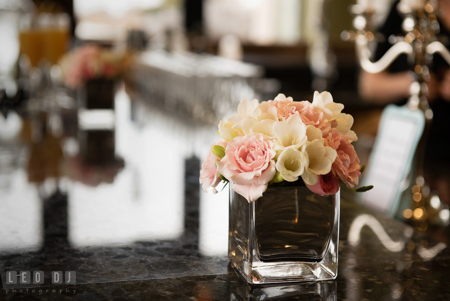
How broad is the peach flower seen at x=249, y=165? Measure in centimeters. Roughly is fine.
5 cm.

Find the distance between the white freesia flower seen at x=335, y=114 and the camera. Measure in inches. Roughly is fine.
28 in.

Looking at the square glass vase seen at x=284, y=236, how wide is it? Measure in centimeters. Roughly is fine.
10 cm.

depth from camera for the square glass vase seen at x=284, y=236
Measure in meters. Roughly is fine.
0.69 m.

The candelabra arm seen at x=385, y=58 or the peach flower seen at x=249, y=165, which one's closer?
The peach flower.

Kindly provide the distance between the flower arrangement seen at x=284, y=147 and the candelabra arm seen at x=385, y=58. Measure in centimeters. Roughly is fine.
53 cm.

